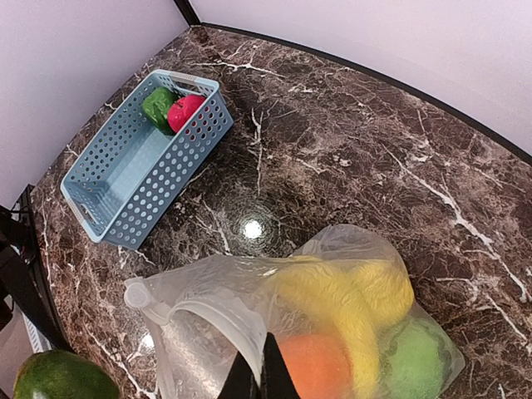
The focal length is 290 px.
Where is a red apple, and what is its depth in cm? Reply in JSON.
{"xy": [187, 112], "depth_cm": 41.9}
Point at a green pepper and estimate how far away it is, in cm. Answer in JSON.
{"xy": [156, 106], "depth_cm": 47.3}
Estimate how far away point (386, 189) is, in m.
0.336
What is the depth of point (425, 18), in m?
0.286
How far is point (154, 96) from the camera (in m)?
0.480
